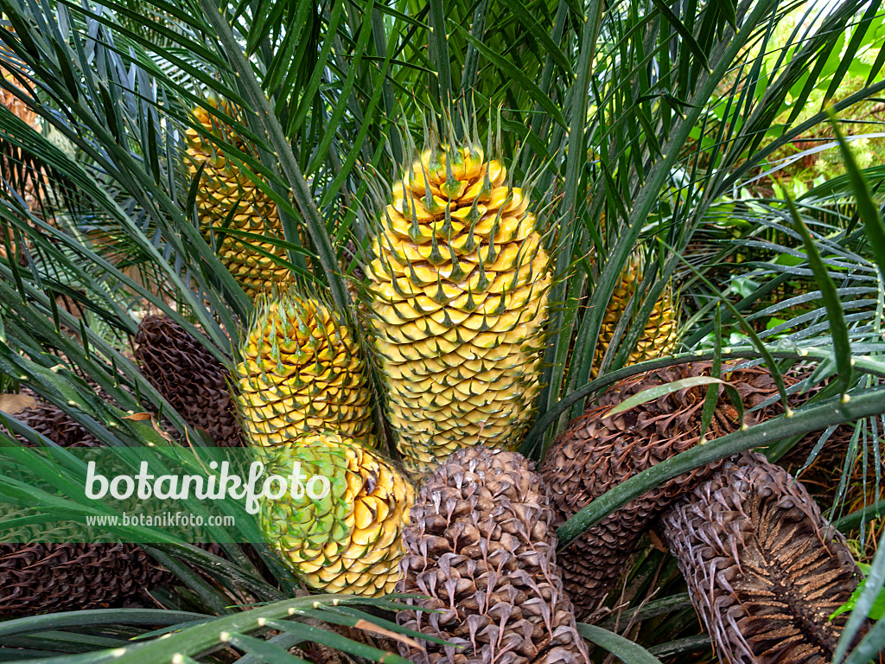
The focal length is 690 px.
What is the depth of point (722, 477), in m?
0.722
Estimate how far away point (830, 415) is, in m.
0.510
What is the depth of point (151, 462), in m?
0.772
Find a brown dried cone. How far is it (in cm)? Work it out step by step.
Pixel: (629, 456)
Edges: (560, 565), (751, 367)
Span in pixels = sqrt((751 - 560)^2 + (565 - 367)^2) = 275 px
Actual span: about 31.0 cm
Depth = focal length * actual span / span in pixels = 690 * 31.0 / 275 = 77.8 cm
